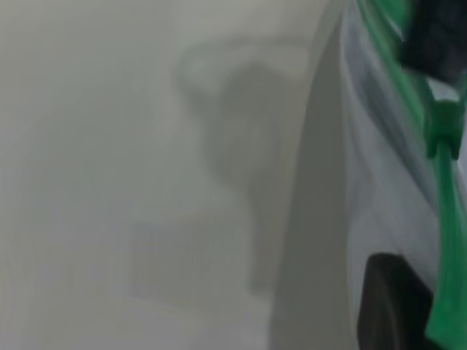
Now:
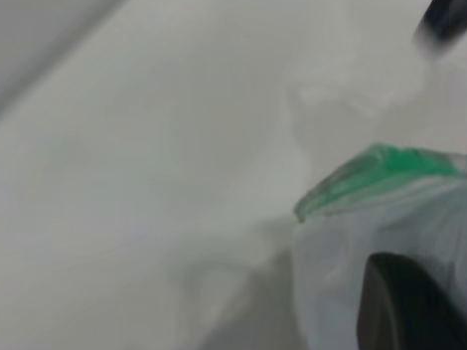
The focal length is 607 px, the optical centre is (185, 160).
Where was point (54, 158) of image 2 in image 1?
out of view
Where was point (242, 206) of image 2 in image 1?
[125, 54]
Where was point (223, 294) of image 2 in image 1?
[119, 178]
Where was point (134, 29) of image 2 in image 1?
out of view
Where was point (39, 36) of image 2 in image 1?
out of view
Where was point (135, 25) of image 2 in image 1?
out of view
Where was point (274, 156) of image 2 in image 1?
out of view
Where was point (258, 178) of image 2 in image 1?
[140, 9]
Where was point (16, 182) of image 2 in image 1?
out of view
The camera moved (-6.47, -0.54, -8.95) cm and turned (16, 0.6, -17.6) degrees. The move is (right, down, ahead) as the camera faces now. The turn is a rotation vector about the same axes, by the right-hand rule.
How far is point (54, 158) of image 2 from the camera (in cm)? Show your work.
Match in image 1: out of view, so can't triangulate
Depth by eye ≈ 39.6 cm
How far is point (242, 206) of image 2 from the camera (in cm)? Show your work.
Match in image 1: (125, 54)
Lens distortion: small
With the camera's turn undone = (125, 54) rotated by (-16, -0.6, 17.6) degrees = (128, 208)
Shift in x = 128 − 242 = -114 px
Pixels from centre = 128 − 185 = -57 px
Depth = (focal length × move right − pixels from centre × move ahead) / shift = (607 × (-6.47) − (-57) × (-8.95)) / (-114) = (-3927.29 − 510.15) / (-114) = -4437.44 / (-114) = 38.9 cm
